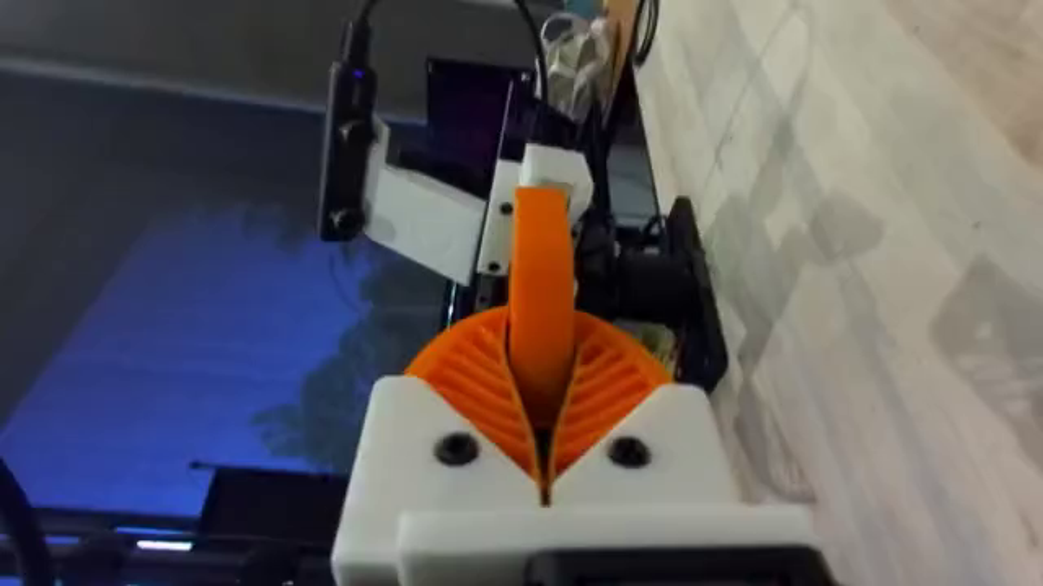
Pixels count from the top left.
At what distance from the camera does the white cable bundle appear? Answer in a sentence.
The depth of the white cable bundle is 138.9 cm.
